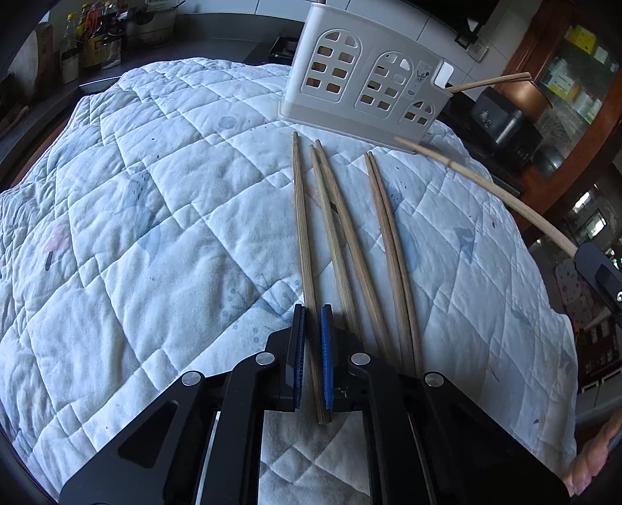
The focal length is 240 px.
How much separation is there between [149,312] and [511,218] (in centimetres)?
49.5

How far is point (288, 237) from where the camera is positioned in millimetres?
152

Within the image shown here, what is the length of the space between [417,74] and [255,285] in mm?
262

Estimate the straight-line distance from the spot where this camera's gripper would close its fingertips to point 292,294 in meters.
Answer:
0.016

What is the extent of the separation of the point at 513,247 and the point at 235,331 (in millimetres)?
372

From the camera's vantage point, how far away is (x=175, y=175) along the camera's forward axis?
15.2 cm

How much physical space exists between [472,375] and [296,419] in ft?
0.445

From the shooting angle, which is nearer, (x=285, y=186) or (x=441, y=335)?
(x=441, y=335)

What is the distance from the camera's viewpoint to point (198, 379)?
6.5 cm

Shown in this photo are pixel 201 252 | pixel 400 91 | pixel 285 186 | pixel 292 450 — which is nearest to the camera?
pixel 292 450

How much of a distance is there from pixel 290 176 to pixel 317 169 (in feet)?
0.085

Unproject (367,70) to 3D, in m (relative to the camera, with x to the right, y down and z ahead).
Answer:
(0.055, -0.184, 0.190)

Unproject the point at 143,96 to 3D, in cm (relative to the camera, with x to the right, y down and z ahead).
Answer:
(-22.8, -20.7, 20.8)

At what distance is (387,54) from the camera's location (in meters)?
0.171

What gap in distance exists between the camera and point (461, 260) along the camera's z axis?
20.0 centimetres

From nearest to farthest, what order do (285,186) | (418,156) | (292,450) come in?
(292,450) < (285,186) < (418,156)

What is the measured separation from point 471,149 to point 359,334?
0.725 metres

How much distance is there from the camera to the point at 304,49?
0.174 m

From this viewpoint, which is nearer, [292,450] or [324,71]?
[292,450]

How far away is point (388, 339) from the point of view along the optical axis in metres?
0.131

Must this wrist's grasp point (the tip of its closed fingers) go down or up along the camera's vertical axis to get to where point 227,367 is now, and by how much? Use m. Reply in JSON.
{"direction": "down", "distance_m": 0.021}

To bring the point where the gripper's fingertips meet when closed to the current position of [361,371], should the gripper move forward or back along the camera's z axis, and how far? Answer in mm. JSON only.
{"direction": "back", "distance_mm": 57}

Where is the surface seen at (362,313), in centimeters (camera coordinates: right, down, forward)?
(2.9, 3.7, 13.8)

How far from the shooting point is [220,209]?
14.8 cm

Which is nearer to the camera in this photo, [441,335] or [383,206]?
[441,335]

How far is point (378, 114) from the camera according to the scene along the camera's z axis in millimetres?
238

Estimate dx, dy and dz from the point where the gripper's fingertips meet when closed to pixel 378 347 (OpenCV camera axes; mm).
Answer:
(38, 22, -2)
